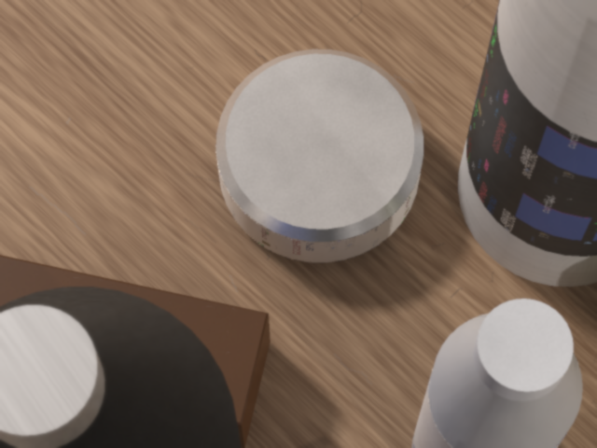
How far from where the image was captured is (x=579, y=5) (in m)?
0.501

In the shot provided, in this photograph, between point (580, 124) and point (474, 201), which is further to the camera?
point (474, 201)

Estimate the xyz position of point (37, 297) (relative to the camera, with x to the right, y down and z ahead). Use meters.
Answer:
(-0.070, 0.020, 0.465)

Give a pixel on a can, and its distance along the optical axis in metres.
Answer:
[319,155], 0.699 metres

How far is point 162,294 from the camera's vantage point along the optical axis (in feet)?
2.203

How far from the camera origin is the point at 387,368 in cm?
70.6

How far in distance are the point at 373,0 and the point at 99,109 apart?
13.0 centimetres

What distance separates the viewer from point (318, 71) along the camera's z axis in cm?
71.2

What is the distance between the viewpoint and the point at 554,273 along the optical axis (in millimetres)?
702

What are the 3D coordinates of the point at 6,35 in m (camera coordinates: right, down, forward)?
(-0.128, -0.082, 0.756)

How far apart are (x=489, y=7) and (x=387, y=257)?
12.5 centimetres

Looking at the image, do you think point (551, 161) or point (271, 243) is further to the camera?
point (271, 243)

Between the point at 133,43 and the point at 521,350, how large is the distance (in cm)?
28.4

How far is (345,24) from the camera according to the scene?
2.485 feet

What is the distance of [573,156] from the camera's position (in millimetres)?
589

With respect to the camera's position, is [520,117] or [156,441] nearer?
[156,441]

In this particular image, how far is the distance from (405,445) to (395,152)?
118 mm

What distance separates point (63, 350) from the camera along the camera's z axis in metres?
0.387
